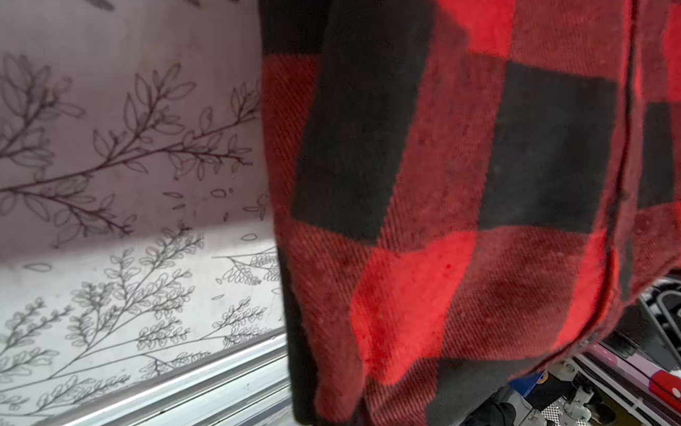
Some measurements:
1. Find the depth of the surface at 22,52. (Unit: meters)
approximately 0.070m
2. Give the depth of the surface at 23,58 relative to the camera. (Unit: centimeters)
approximately 7.0cm
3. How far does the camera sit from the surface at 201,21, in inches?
approximately 3.4in
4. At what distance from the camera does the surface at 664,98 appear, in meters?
approximately 0.141m
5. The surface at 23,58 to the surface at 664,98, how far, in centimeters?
approximately 21.1cm
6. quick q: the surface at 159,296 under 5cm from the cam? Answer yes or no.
no
